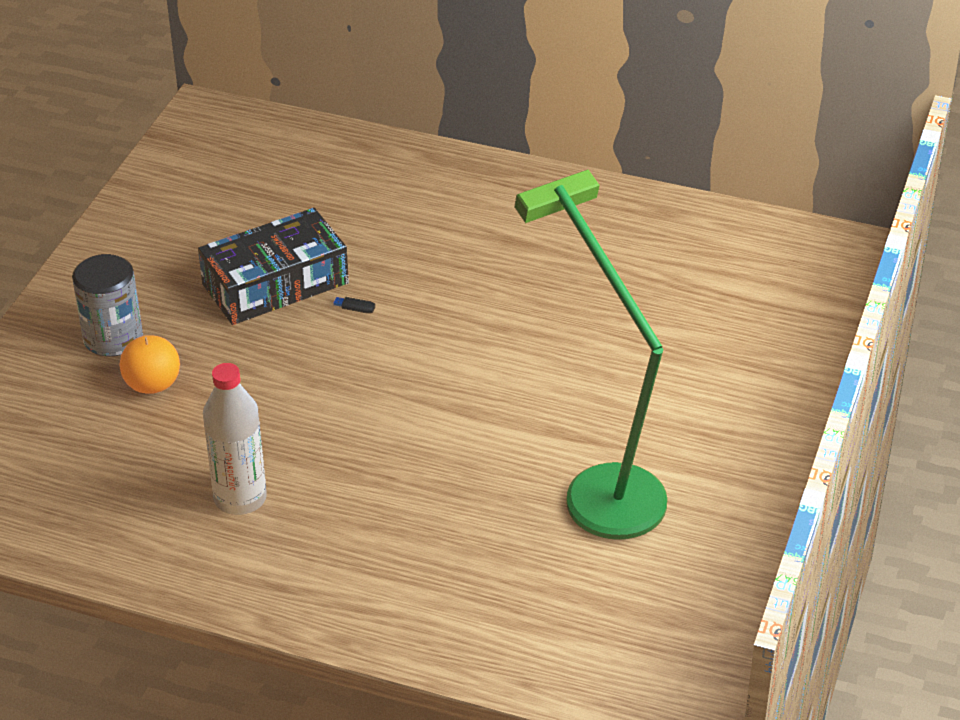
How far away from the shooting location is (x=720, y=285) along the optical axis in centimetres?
274.2

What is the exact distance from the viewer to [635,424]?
7.617 feet

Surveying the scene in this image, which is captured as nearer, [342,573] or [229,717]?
[342,573]

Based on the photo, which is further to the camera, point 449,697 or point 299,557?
point 299,557

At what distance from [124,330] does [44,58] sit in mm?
1784

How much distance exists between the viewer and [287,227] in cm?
273.4

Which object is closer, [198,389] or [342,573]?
[342,573]

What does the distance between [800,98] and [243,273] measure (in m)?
0.744

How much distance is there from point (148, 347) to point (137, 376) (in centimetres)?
3.7

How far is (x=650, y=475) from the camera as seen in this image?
8.092ft

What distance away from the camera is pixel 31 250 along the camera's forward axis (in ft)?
12.526

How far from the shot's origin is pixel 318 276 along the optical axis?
271.3 cm

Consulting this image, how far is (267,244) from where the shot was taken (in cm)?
270.9

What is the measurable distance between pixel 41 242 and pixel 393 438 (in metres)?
1.495

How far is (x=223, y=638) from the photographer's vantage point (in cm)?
231.7

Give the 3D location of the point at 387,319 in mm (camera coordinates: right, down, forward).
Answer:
(-116, -51, 2697)

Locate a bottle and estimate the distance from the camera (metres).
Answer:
(234, 444), 2.373 metres

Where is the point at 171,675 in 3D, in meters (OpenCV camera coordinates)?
(-0.447, 0.457, 3.102)

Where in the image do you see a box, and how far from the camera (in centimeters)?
(273, 265), 267.8 centimeters
